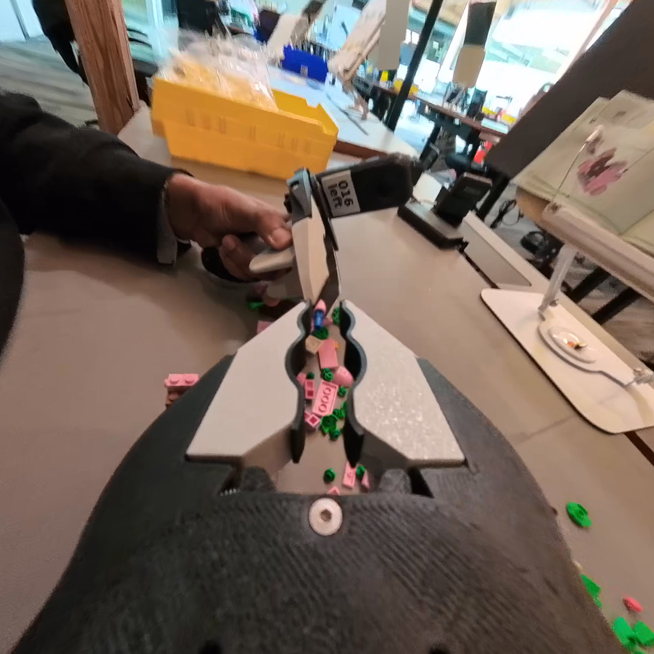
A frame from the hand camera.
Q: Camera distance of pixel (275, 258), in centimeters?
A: 19.5 cm.
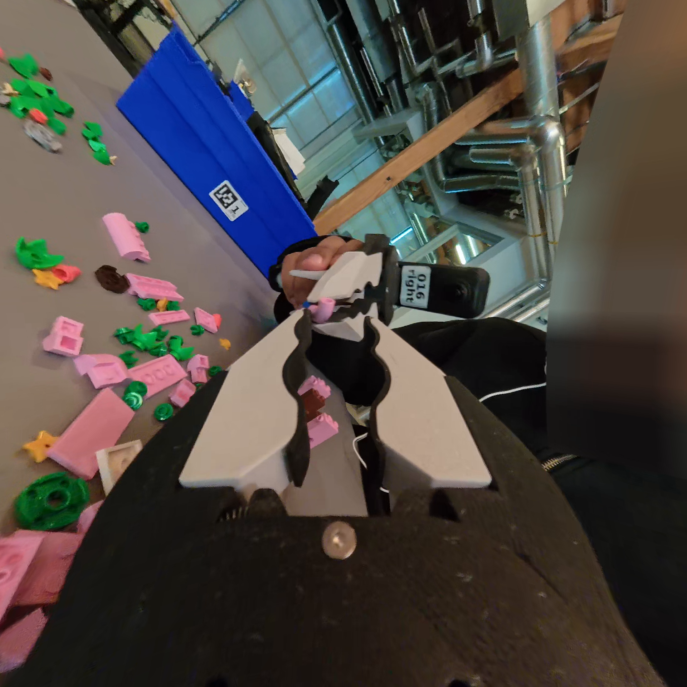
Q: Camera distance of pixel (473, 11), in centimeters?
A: 211.2 cm.
